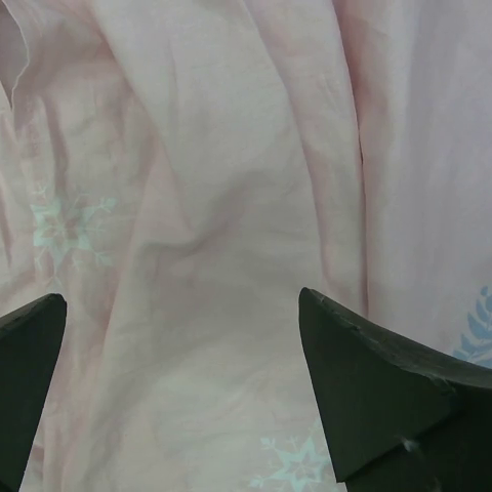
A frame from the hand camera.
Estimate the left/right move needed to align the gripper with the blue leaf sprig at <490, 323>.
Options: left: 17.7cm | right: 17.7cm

right: 17.7cm

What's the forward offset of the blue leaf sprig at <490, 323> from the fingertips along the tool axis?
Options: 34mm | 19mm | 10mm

34mm

